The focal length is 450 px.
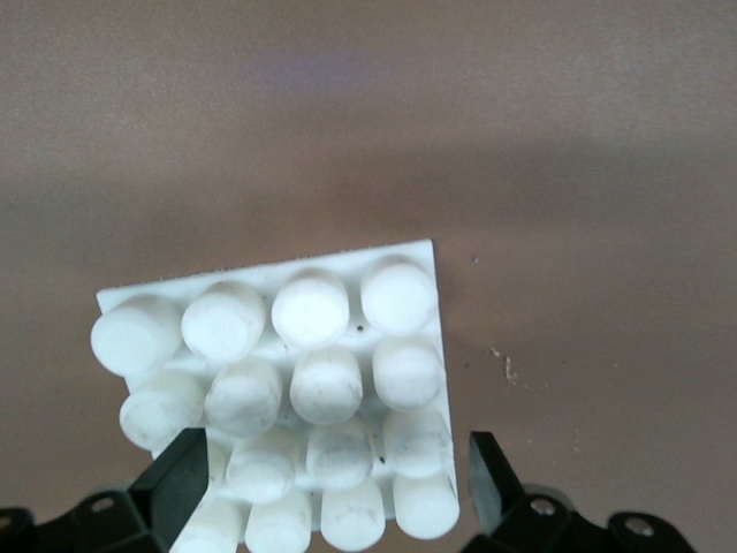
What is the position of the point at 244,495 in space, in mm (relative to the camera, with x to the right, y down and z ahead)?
(-51, 88, 179)

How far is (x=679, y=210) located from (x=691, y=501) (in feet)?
0.486

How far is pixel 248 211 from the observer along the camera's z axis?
0.167 m

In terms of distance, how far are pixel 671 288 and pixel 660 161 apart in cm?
5.4

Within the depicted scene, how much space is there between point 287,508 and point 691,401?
189mm

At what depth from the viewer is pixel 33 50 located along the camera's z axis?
147 millimetres

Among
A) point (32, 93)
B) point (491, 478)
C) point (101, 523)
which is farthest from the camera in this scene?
point (32, 93)

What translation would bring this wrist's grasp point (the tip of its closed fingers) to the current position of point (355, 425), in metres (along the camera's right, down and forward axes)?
(0.004, 0.000, 0.017)

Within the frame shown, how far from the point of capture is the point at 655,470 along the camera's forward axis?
0.212 meters

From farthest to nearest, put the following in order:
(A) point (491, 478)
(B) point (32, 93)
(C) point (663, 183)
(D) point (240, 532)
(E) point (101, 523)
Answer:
(D) point (240, 532) → (C) point (663, 183) → (B) point (32, 93) → (A) point (491, 478) → (E) point (101, 523)

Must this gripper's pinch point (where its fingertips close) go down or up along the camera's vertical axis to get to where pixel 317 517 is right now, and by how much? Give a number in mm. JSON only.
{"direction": "down", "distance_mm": 51}

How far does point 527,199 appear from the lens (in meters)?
0.172

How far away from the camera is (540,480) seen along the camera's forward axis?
210 mm

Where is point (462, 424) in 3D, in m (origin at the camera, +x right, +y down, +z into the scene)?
(0.041, 0.066, 0.201)

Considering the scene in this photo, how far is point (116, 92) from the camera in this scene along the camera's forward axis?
152 millimetres

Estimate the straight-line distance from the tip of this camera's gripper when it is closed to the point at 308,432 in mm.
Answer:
34

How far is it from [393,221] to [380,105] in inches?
1.67

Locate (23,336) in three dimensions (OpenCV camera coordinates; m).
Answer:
(-0.137, 0.023, 0.174)

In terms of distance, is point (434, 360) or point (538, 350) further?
point (538, 350)

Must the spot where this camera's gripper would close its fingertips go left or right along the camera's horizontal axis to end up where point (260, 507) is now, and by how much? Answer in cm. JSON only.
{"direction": "left", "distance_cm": 3.8}

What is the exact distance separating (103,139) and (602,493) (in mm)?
264

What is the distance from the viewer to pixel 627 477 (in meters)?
0.212

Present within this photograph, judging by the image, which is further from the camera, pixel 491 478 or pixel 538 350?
pixel 538 350

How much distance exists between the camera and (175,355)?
0.175 m

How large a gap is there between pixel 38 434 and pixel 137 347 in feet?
0.251

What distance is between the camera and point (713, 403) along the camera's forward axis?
20.4cm
